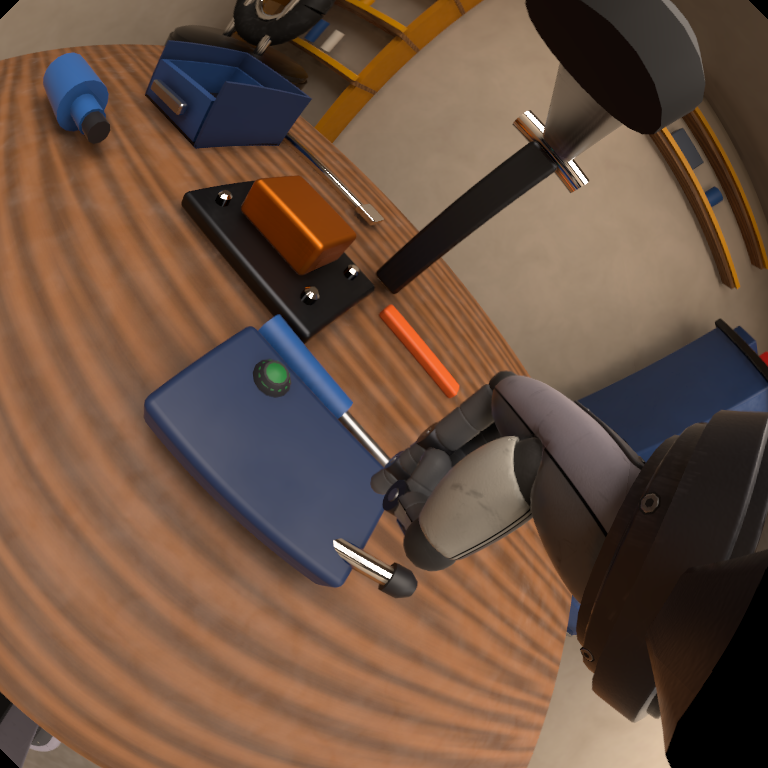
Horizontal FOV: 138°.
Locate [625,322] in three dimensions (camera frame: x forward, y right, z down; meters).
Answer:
(1.998, 1.917, -0.488)

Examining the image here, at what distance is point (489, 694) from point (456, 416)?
497 mm

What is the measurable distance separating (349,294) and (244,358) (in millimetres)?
216

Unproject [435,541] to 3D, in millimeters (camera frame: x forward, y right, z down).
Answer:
(81, 14, 44)

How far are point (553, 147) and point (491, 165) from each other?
209.7 centimetres

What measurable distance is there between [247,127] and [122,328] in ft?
1.482

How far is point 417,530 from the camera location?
0.089 metres

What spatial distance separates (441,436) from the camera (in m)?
0.127

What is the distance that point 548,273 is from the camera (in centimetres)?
210.6

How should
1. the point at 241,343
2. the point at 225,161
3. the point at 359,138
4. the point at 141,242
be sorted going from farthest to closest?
1. the point at 359,138
2. the point at 225,161
3. the point at 141,242
4. the point at 241,343

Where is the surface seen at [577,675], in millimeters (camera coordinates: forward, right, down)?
(1364, 1467, 2210)

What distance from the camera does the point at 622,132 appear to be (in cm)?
125.1

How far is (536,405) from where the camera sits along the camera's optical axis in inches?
3.31

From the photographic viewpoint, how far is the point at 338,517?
23.2cm

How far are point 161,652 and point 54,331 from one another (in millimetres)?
279

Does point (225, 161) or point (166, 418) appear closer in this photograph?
point (166, 418)

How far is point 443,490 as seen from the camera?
0.272ft

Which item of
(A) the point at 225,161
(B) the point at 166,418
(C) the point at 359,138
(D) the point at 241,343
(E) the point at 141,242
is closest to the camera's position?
(B) the point at 166,418

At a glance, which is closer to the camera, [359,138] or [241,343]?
[241,343]

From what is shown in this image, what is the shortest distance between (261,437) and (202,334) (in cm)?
14.2

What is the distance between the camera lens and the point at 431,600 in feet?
1.056

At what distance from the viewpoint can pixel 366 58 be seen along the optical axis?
1588 millimetres

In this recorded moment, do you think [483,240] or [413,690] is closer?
[413,690]
